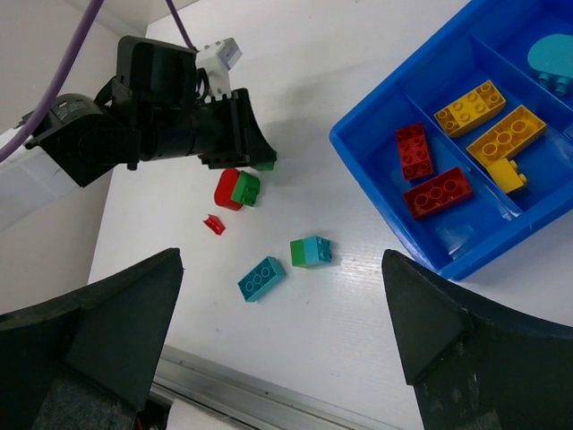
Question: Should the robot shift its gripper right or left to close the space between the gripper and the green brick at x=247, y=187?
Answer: left

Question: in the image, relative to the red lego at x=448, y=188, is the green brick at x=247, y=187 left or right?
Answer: left

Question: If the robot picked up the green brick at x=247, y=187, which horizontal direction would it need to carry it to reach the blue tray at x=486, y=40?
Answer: right

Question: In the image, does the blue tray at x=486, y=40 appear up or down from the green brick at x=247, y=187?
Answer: up

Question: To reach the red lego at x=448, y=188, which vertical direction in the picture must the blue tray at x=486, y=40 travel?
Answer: down

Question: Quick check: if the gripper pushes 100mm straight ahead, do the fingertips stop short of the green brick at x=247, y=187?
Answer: yes

